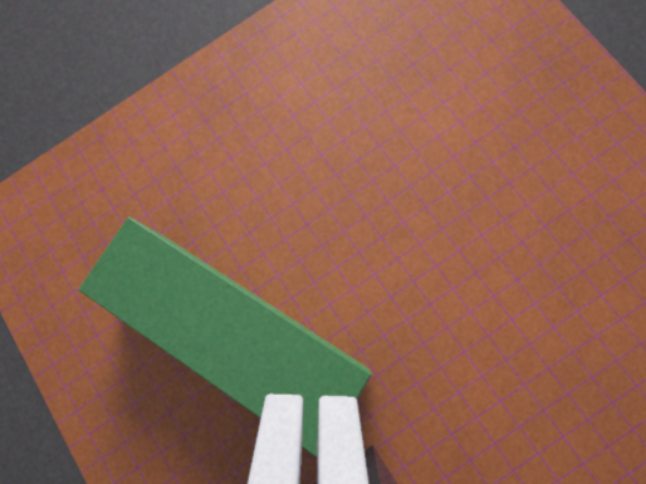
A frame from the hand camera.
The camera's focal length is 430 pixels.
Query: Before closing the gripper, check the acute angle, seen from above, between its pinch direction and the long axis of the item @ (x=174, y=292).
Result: 31 degrees.
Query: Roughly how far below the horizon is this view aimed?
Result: 77 degrees.
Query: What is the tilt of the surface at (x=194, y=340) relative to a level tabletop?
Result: 0 degrees.
